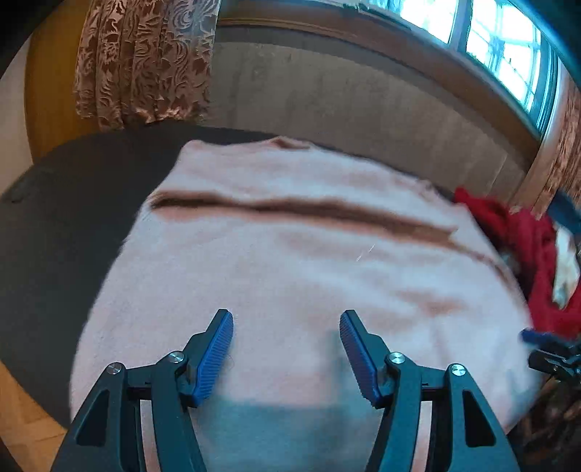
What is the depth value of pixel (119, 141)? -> 35.7 cm
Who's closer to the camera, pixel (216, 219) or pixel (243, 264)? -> pixel (243, 264)
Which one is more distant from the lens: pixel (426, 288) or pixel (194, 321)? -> pixel (426, 288)
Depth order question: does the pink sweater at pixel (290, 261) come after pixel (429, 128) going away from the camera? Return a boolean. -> false
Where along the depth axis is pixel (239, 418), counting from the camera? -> 9.8 cm
